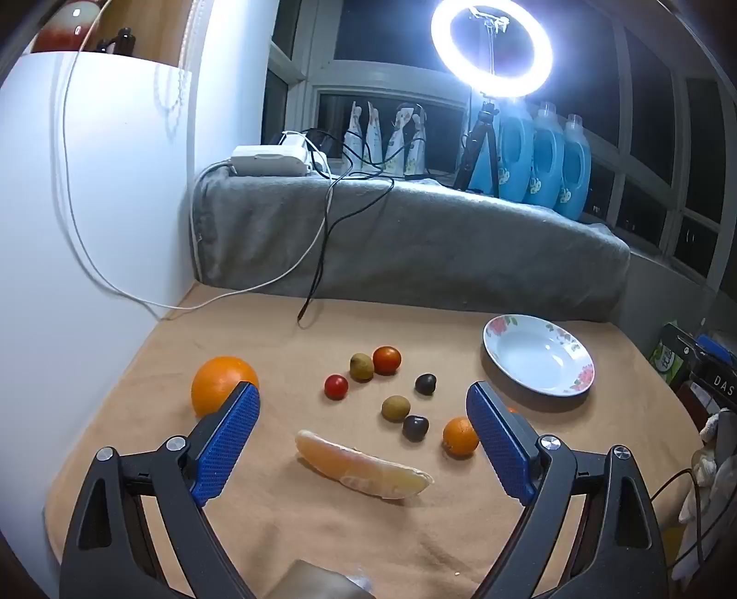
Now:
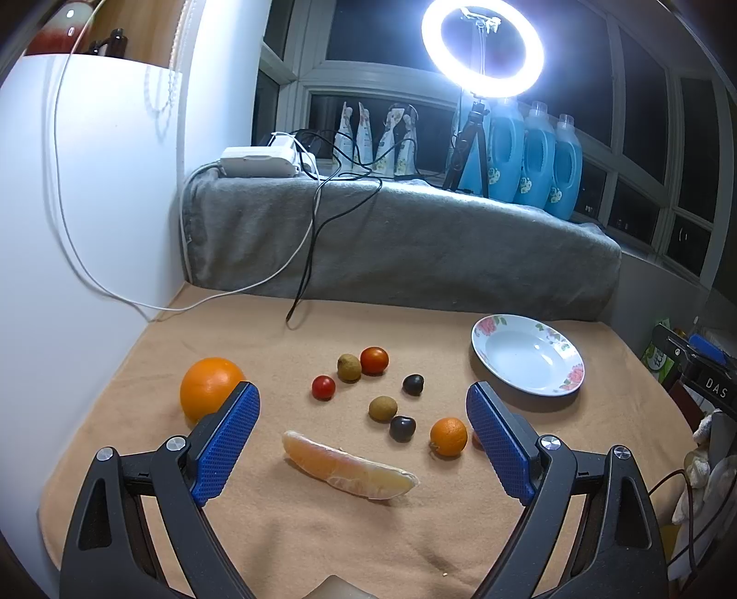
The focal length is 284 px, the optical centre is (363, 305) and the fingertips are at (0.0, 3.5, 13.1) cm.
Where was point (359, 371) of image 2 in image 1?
[371, 371]
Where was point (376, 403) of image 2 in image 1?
[389, 403]
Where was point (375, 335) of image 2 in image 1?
[387, 335]
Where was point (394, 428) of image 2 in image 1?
[407, 427]
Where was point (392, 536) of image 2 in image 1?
[406, 536]
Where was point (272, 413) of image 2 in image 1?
[284, 413]
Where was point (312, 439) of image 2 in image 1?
[326, 438]
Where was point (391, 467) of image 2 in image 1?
[405, 467]
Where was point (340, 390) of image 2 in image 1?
[352, 389]
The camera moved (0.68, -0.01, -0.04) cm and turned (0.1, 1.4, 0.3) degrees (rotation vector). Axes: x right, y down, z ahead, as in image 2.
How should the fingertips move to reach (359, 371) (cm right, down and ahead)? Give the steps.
In image 1: (371, 371)
Lens distortion: small
With the camera's turn undone = (371, 371) rotated by (-0.1, -1.4, -0.3) degrees = (364, 371)
Shift in x = 364 - 359 = 5 px, too small to triangulate
Estimated depth ≈ 30.9 cm
Right of the camera = (x - centre x) · depth / focal length = (359 - 363) · 30.9 / 284 = -0.4 cm
Down from the camera = (y - centre y) · depth / focal length = (371 - 305) · 30.9 / 284 = 7.2 cm
From the fingertips = (right, down, depth) - fingertips = (-0.4, 7.2, 30.9) - (0.0, 3.5, 13.1) = (-0.4, 3.7, 17.8) cm
Between the fingers? no
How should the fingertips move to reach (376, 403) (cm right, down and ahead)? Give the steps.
In image 1: (389, 403)
Lens distortion: small
With the camera's turn undone = (389, 403) rotated by (-0.1, -1.4, -0.3) degrees = (383, 403)
Shift in x = 383 - 376 = 7 px, too small to triangulate
Estimated depth ≈ 26.7 cm
Right of the camera ≈ 1.3 cm
Down from the camera ≈ 9.6 cm
From the fingertips = (right, down, depth) - fingertips = (1.3, 9.6, 26.7) - (0.0, 3.5, 13.1) = (1.3, 6.1, 13.6) cm
Between the fingers? no
